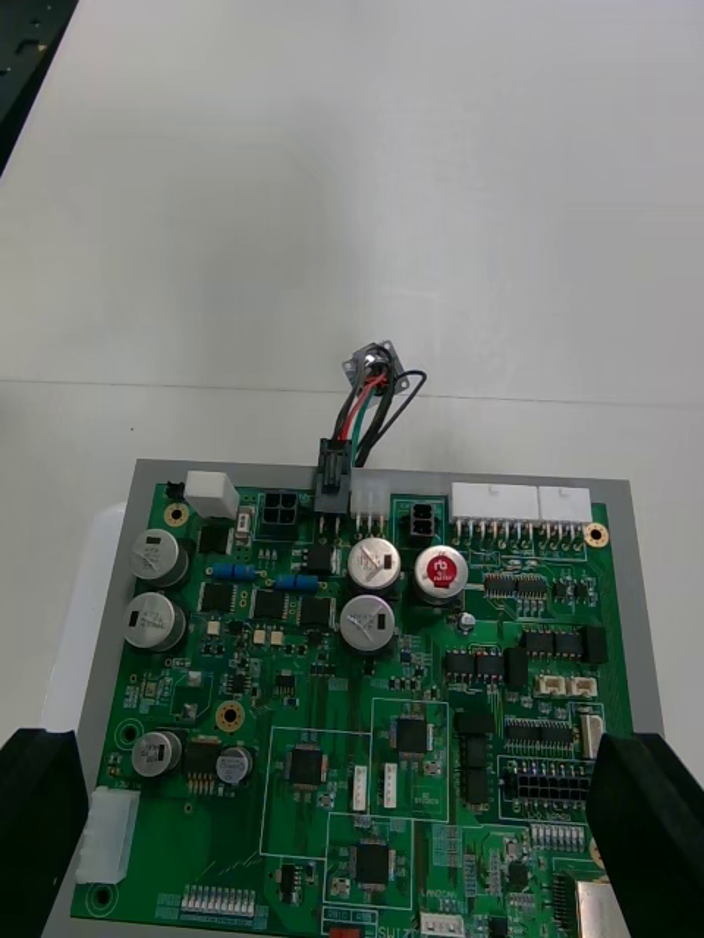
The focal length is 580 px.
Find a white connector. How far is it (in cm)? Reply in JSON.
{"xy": [110, 822], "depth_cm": 17.7}
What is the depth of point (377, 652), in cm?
19.8
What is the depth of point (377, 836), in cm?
17.8
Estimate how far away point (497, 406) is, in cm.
39.3
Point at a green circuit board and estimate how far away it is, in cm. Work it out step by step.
Pixel: (468, 767)
Endpoints: (113, 702), (631, 730)
Apparent size = sqrt((631 - 113)**2 + (730 - 702)**2) = 519 px
True size ~ 17.4 cm
Depth = focal length * true size / apparent size = 580 * 17.4 / 519 = 19.4 cm
